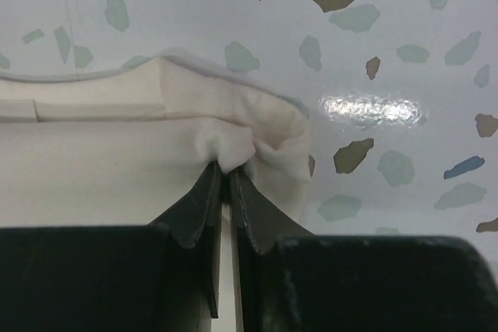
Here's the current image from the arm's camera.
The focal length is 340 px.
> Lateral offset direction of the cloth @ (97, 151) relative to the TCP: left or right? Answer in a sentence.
In the photo, the cloth is found to the left of the gripper.
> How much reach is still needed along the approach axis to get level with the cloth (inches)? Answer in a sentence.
In the pointing direction, the distance still to close between the jaws and the cloth is 0.3in.
